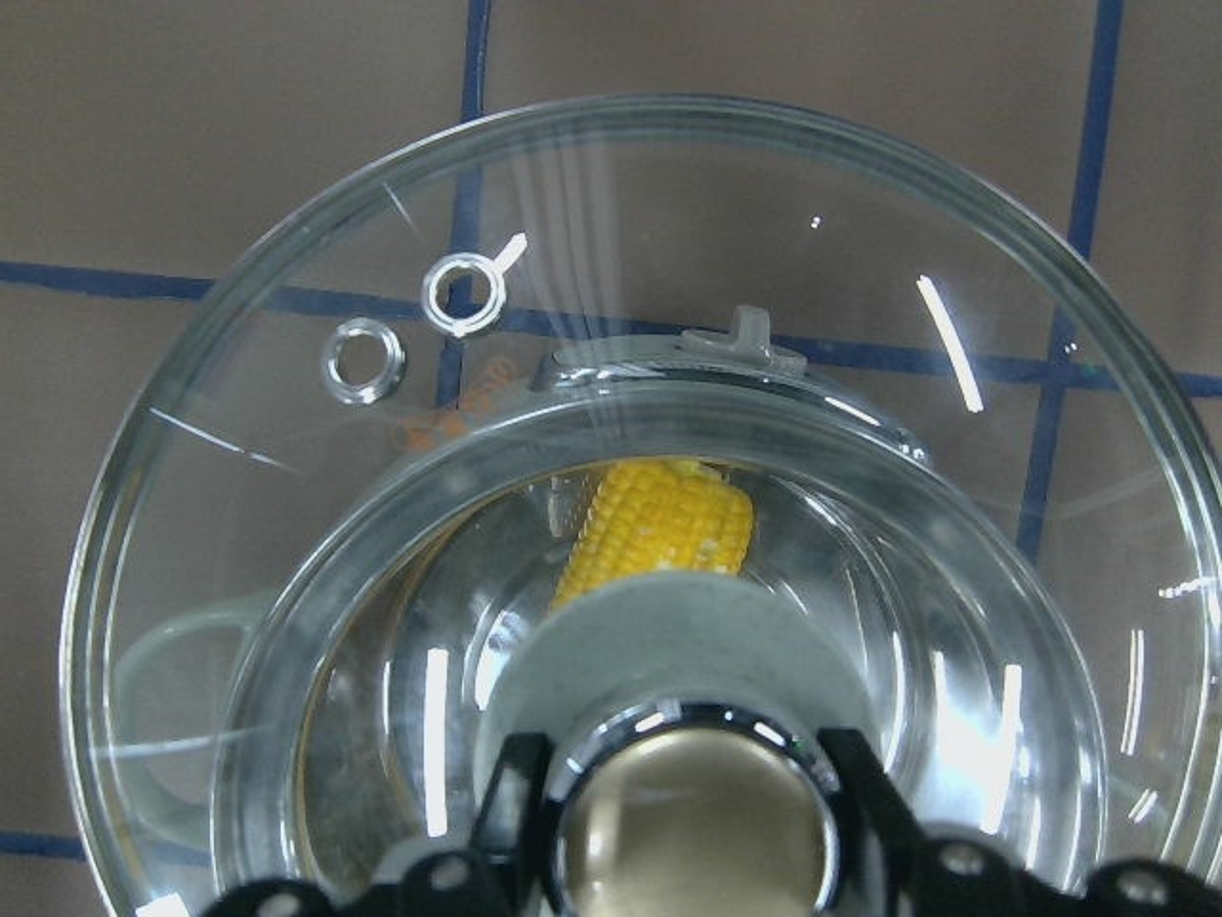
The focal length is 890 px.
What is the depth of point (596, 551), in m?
0.27
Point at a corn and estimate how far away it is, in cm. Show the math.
Location: (663, 514)
Opposite edges: (579, 537), (750, 503)
Span in pixels = sqrt((750 - 579)**2 + (537 - 503)**2) = 174 px
Actual span ~ 5.3 cm
Depth = focal length * actual span / span in pixels = 890 * 5.3 / 174 = 27.1 cm
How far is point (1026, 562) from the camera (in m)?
0.21
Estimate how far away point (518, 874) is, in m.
0.12
